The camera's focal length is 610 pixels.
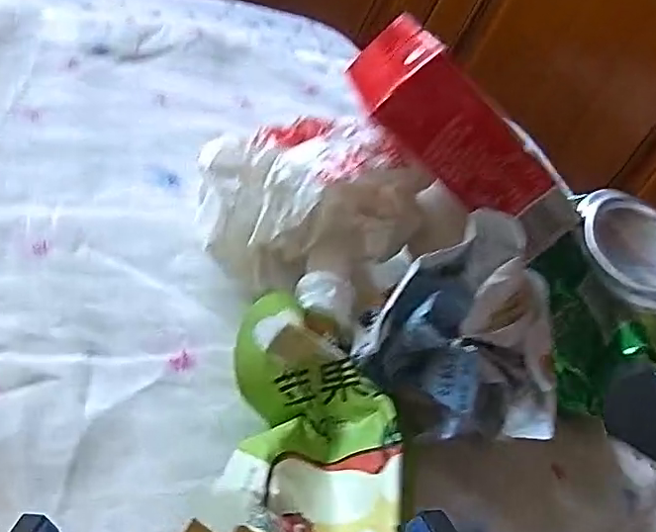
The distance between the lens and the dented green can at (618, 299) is 19 centimeters.
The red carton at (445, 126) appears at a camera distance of 18 centimeters.
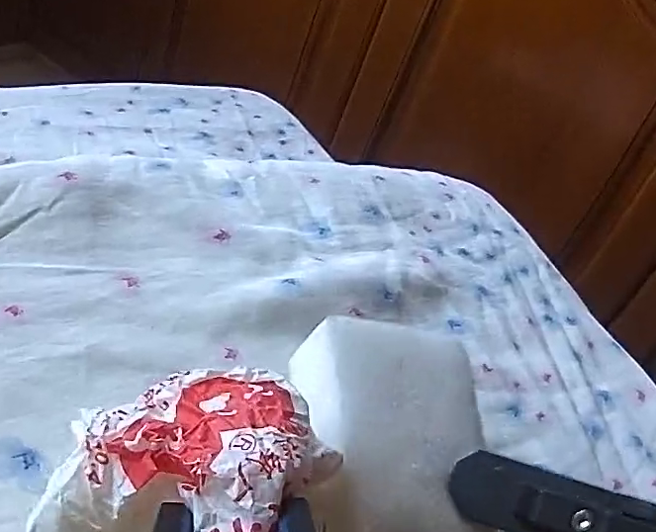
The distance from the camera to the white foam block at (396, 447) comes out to 15 centimeters.
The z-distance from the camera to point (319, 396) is 16 centimeters.
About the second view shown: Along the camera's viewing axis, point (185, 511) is 11 centimeters out.
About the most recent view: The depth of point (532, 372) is 26 centimeters.
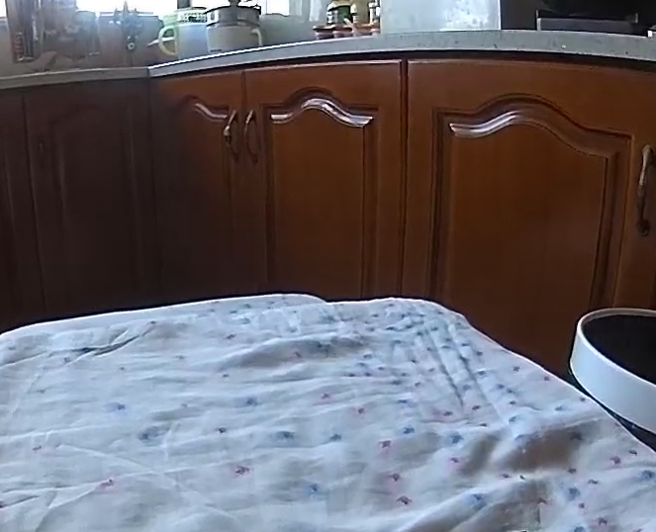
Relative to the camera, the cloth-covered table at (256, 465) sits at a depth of 31 centimeters.
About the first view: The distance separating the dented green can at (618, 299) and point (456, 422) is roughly 7 centimeters.
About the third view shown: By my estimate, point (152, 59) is 197 centimeters from the camera.
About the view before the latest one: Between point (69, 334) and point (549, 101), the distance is 63 centimeters.
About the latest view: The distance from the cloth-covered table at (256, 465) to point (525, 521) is 14 centimeters.
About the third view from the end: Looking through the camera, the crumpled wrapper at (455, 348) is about 17 centimeters away.
